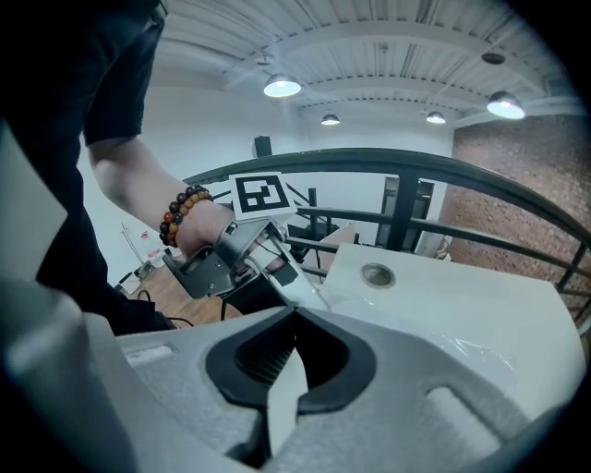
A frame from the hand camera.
Operator: I need to know which of pixel x=186, y=229 and pixel x=379, y=200 is farther from the camera.
Robot: pixel x=379, y=200
Operator: Please give distance of pixel x=368, y=141 from pixel x=223, y=146.
Robot: 437 centimeters
Operator: distance camera pixel x=368, y=141
Robot: 383 centimeters
Operator: Distance from camera: which is greater, pixel x=298, y=150 or pixel x=223, y=146?
Robot: pixel x=298, y=150
